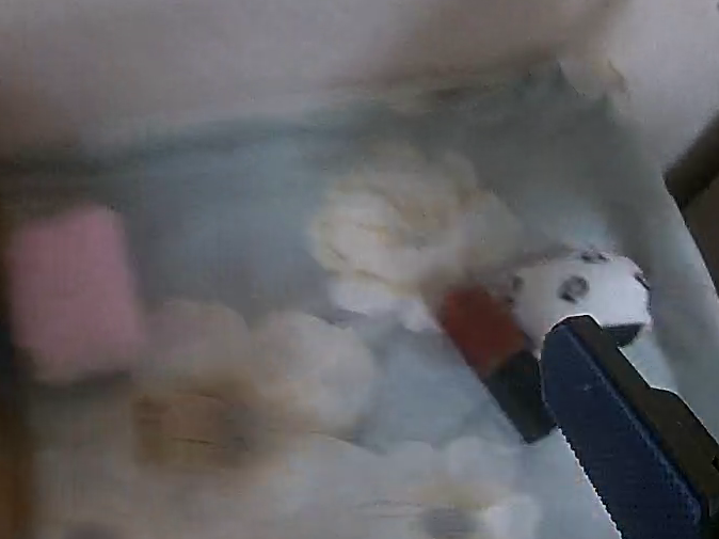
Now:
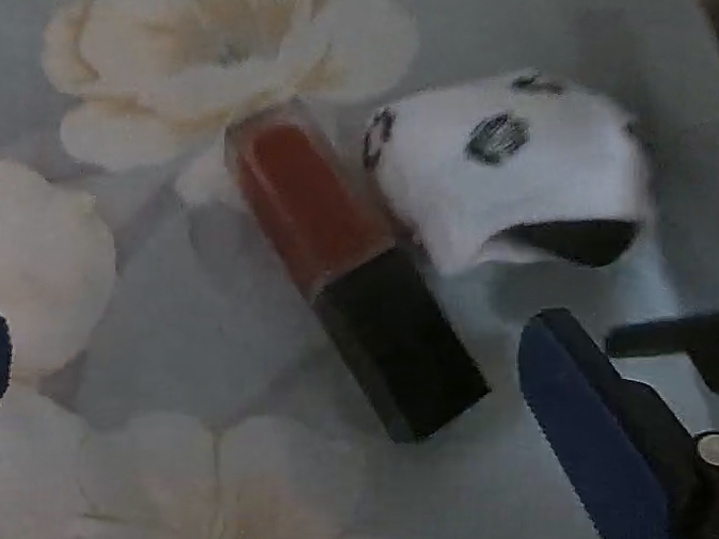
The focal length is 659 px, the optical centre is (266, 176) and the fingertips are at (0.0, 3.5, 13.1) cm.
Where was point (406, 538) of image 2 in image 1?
[539, 494]
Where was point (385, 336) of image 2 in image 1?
[529, 391]
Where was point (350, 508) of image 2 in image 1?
[510, 480]
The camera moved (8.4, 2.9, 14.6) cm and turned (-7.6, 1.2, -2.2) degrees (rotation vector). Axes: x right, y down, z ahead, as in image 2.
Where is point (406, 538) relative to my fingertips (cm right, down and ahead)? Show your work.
Match in image 1: (539, 494)
Lens distortion: too large to triangulate
Estimated depth ≈ 14.5 cm
Right of the camera ≈ 3.5 cm
Down from the camera ≈ 9.1 cm
From the fingertips = (right, down, depth) − fingertips = (3.5, 9.1, 14.5) − (0.0, 3.5, 13.1) = (3.5, 5.6, 1.4) cm
Between the fingers? no
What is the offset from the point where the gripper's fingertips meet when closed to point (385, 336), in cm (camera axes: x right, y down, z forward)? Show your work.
Match in image 1: (529, 391)
Lens distortion: too large to triangulate
Estimated depth ≈ 14.4 cm
Right of the camera = (x − centre x) × depth ÷ focal length = (385 − 266) × 14.4 ÷ 659 = 2.6 cm
Down from the camera = (y − centre y) × depth ÷ focal length = (336 − 176) × 14.4 ÷ 659 = 3.5 cm
From the fingertips = (right, down, depth) − fingertips = (2.6, 3.5, 14.4) − (0.0, 3.5, 13.1) = (2.6, 0.0, 1.3) cm
Between the fingers? maybe
